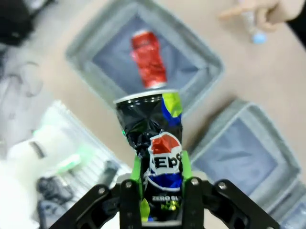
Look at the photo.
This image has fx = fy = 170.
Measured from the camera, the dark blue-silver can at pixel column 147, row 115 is 121 mm away.
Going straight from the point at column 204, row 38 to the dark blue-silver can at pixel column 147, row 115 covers 343 mm.
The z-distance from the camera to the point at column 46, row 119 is 570 mm.
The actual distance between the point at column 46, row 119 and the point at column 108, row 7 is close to 459 mm.
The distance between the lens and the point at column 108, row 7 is 326 mm.
